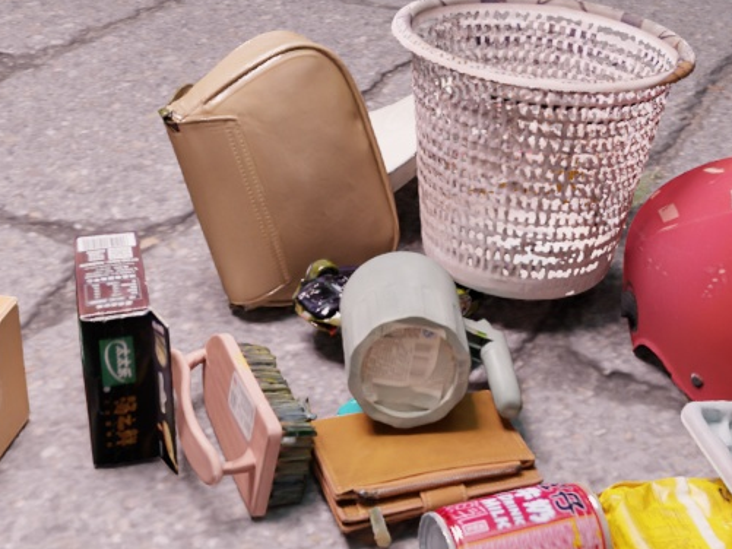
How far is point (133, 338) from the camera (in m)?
0.83
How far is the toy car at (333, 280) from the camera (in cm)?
100.3
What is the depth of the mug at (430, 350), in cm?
88.7
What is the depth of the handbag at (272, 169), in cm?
101.6
